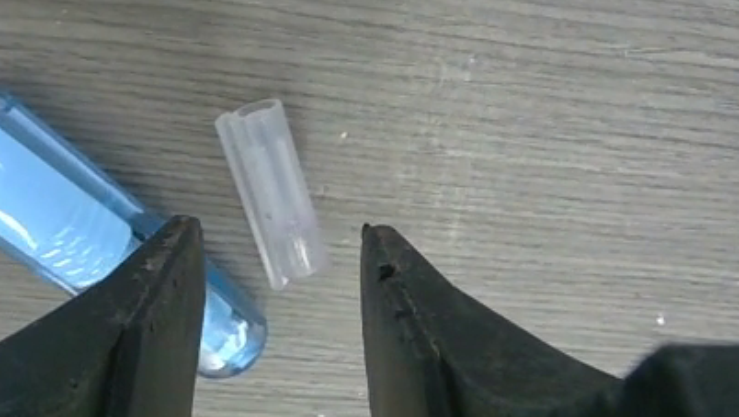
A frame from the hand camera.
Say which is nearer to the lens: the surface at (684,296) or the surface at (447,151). surface at (447,151)
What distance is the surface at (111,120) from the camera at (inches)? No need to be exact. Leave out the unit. 7
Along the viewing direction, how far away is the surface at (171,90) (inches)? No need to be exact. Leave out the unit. 7
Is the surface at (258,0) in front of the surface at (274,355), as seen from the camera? yes
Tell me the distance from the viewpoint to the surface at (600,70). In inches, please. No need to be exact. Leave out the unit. 7
